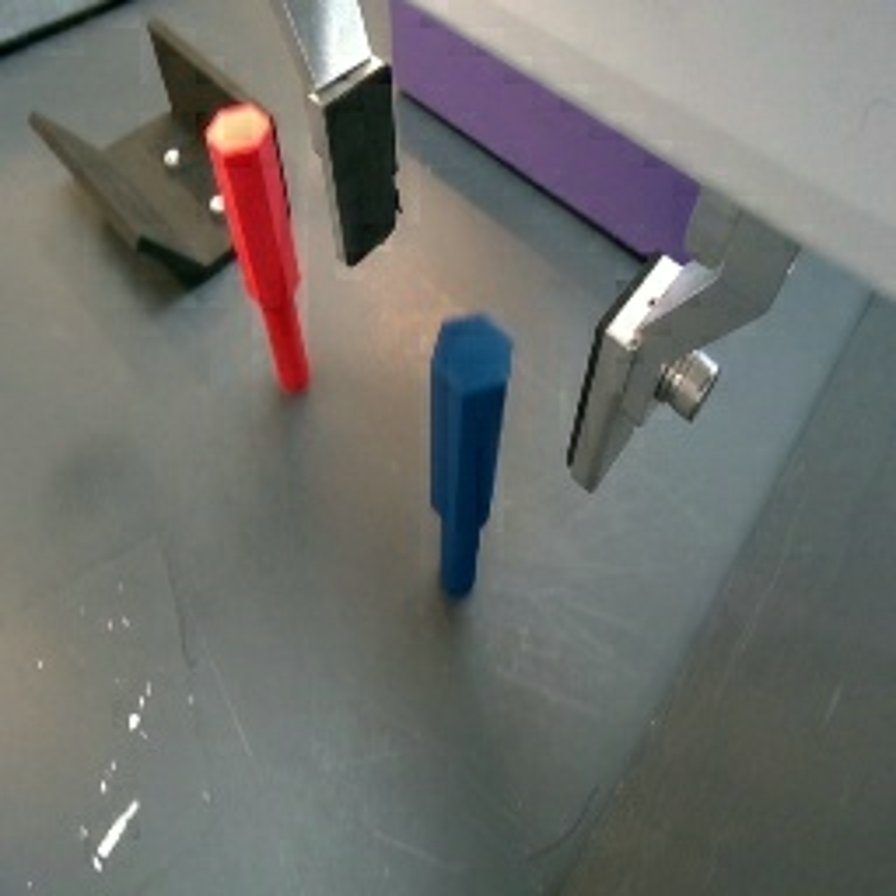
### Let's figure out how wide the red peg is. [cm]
Approximately 2.0 cm

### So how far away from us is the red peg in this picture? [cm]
Approximately 20.6 cm

